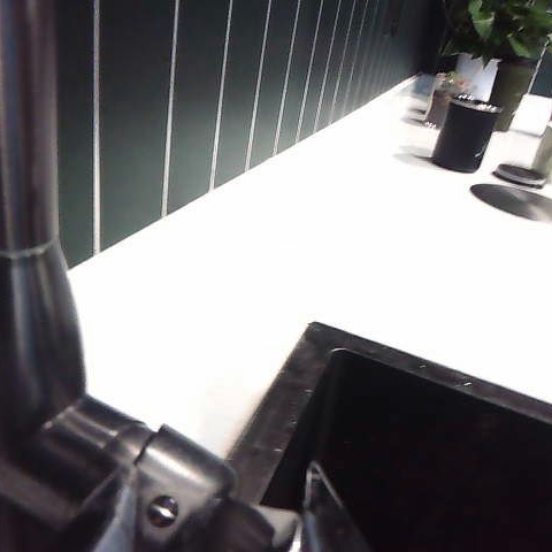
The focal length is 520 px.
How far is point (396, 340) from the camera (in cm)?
39.7
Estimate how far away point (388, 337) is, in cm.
40.1
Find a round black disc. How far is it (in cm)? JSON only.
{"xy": [528, 204], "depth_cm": 77.1}
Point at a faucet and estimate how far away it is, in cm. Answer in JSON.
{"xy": [9, 289], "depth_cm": 13.9}
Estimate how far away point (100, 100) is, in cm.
28.8
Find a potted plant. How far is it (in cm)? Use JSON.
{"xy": [503, 35], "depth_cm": 142.4}
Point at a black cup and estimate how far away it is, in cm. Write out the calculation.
Pixel: (465, 135)
Opposite edges: (442, 127), (489, 143)
Apparent size = √((489 − 442)² + (143 − 127)²) = 50 px
Physical size ≈ 7.6 cm
Depth = focal length × physical size / apparent size = 520 × 7.6 / 50 = 79.0 cm
